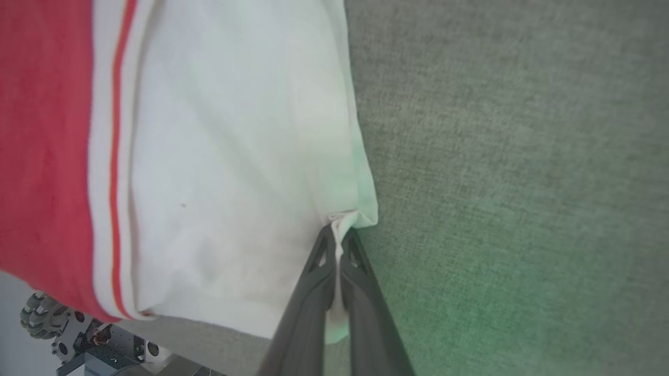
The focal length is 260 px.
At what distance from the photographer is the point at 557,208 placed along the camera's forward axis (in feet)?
0.235

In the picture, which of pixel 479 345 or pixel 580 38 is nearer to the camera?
pixel 580 38

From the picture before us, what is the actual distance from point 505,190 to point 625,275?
0.044m

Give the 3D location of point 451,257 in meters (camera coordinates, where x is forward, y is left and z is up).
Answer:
(0.080, -0.036, -0.021)

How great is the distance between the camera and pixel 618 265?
0.072 meters

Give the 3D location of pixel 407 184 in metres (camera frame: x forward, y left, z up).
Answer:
(0.078, -0.022, 0.001)

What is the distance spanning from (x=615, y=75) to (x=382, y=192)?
0.221 feet

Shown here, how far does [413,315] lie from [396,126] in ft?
0.203

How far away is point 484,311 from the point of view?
0.081 metres

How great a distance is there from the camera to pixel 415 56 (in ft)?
0.233

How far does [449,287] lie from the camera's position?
8.2 centimetres

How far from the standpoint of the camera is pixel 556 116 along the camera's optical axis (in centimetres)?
6.7

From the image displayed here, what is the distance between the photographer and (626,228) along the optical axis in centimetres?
6.9

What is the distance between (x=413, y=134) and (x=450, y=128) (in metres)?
0.010

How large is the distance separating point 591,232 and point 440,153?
0.048m

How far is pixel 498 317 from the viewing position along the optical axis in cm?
8.1

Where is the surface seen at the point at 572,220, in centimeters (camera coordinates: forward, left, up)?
(7.2, -6.7, -0.9)

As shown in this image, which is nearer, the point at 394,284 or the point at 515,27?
the point at 515,27

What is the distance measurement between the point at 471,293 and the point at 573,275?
0.029 metres

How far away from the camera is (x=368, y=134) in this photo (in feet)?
0.257
